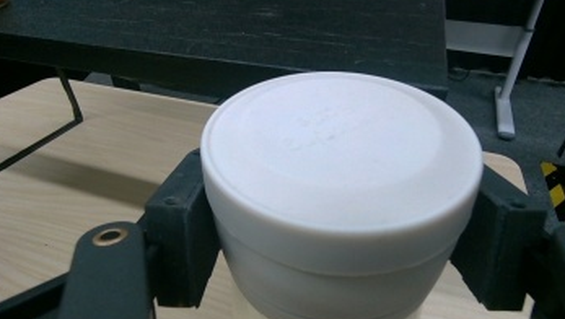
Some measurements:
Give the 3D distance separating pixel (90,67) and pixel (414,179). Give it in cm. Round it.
16

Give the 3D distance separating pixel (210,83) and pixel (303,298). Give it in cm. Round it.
11

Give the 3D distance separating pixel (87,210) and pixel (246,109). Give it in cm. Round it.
35

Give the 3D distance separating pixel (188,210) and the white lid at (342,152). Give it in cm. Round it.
3

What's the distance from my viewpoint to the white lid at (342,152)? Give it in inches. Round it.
3

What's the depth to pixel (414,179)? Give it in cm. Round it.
6

